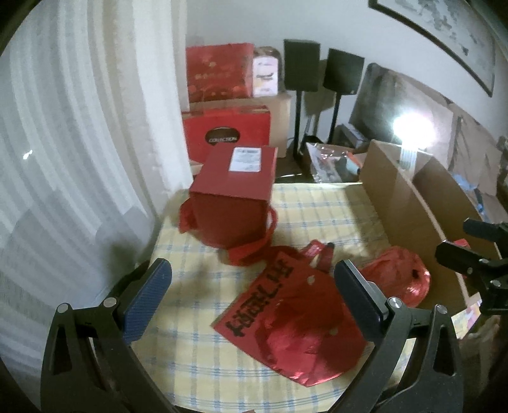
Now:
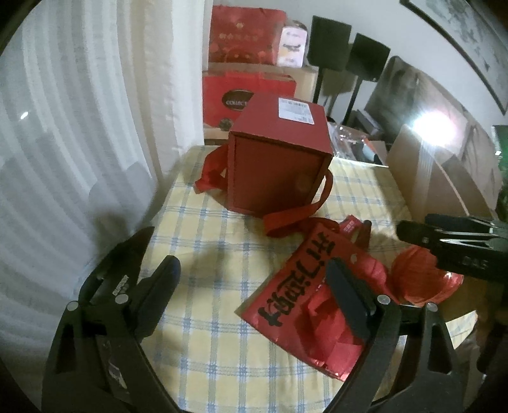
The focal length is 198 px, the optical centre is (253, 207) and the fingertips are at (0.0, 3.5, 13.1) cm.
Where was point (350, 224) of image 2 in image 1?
[312, 248]
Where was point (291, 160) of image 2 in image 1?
[238, 207]
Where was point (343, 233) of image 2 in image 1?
[304, 258]
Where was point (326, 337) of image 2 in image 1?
[277, 346]
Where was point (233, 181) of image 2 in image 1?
[200, 225]
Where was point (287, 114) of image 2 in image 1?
[236, 166]
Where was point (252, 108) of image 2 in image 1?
[209, 163]
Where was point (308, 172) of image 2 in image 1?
[254, 214]
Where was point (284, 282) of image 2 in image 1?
[247, 302]
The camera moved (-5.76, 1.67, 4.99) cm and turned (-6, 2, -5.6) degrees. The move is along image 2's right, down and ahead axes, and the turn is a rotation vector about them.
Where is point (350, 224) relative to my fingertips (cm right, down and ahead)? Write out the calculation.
Match in image 1: (312, 248)
Lens distortion: too large to triangulate
Depth ≈ 25.2 cm
Right of the camera ≈ 13.5 cm
Down from the camera ≈ 2.3 cm
Offset = (right, down, depth) − fingertips = (13.5, 2.3, 25.2) − (0.0, 3.5, 13.1) = (13.5, -1.2, 12.1) cm
Between the fingers? no
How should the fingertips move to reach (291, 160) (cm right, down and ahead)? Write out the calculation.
Match in image 1: (238, 207)
Lens distortion: small
With the camera's turn undone = (238, 207) rotated by (6, -2, 5.6) degrees = (232, 184)
Parallax in x = 232 − 291 = -59 px
Pixels from centre = 232 − 253 = -21 px
Depth = (focal length × move right − pixels from centre × move ahead) ÷ parallax = (198 × (-5.76) − (-21) × 4.99) ÷ (-59) = (-1140.48 − (-104.79)) ÷ (-59) = -1035.69 ÷ (-59) = 17.6 cm
Right of the camera ≈ 3.5 cm
Down from the camera ≈ -4.3 cm
Offset = (right, down, depth) − fingertips = (3.5, -4.3, 17.6) − (0.0, 3.5, 13.1) = (3.5, -7.8, 4.5) cm
Between the fingers? no
